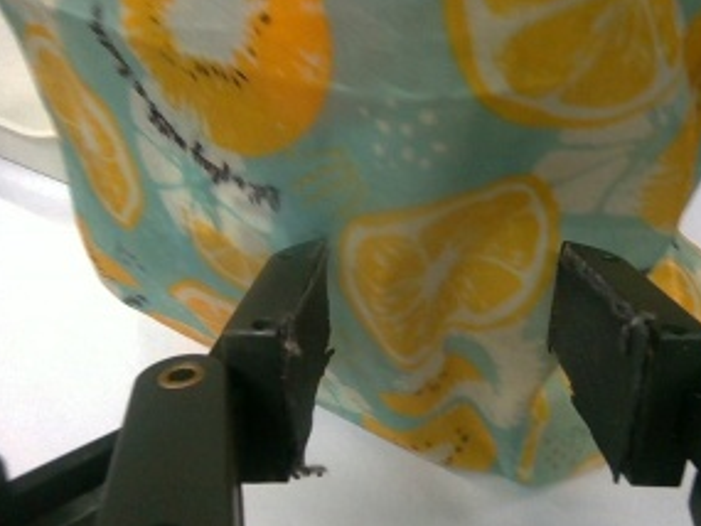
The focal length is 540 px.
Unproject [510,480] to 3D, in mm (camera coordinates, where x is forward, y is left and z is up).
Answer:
(178, -54, -74)

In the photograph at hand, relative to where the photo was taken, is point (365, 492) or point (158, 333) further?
point (158, 333)

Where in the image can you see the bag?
(419, 111)

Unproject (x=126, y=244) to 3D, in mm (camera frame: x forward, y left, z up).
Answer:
(167, 68, 6)

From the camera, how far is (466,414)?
0.157 meters

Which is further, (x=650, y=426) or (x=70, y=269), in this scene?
(x=70, y=269)

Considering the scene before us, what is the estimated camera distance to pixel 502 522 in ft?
0.562

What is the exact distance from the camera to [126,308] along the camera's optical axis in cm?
23.8

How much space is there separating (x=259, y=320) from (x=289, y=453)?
0.064ft

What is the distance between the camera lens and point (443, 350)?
0.461 ft

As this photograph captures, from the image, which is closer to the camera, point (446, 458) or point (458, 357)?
point (458, 357)

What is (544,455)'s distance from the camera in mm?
169

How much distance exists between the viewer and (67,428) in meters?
0.204

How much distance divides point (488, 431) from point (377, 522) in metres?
0.049

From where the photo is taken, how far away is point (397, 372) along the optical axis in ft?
0.461

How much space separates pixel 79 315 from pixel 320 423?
0.117m

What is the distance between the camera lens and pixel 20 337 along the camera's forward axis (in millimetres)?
232

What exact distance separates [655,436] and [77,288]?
24.1 cm
